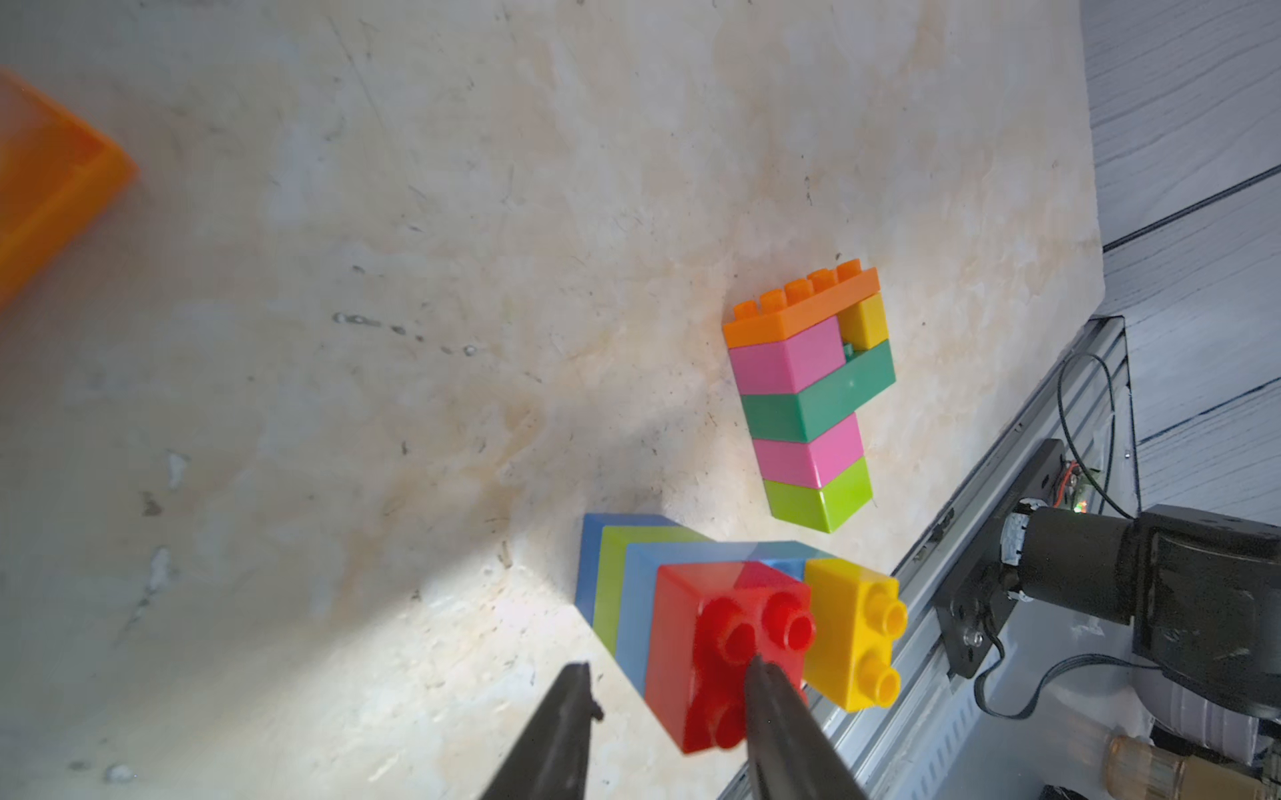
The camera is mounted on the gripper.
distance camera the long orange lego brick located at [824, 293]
16.4 centimeters
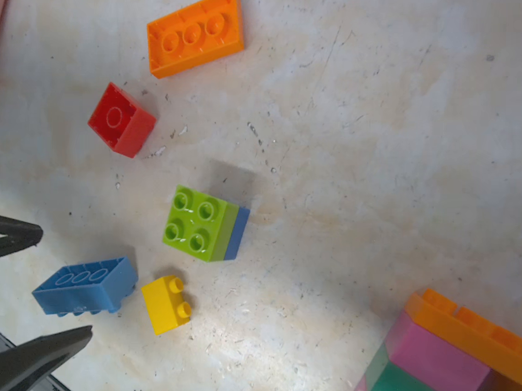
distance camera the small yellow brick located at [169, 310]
19.4 centimeters
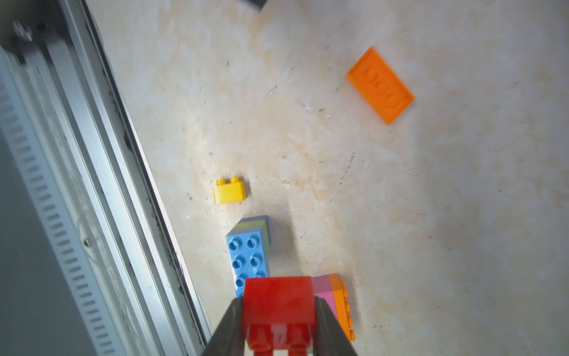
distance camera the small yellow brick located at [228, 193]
21.6 centimeters
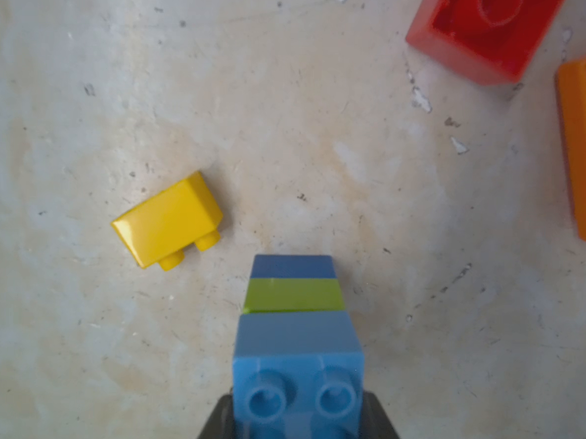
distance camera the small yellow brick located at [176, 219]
11.5 centimeters
